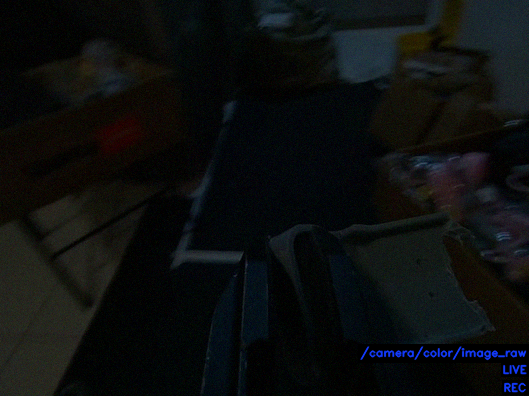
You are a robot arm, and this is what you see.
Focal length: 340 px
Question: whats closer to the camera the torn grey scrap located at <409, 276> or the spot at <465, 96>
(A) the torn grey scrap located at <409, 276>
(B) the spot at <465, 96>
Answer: (A)

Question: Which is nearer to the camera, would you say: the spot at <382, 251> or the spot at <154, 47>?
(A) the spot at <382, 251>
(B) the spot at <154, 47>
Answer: (A)

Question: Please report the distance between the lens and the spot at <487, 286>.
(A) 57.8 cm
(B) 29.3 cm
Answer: (A)

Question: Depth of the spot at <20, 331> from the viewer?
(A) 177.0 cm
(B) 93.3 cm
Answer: (B)

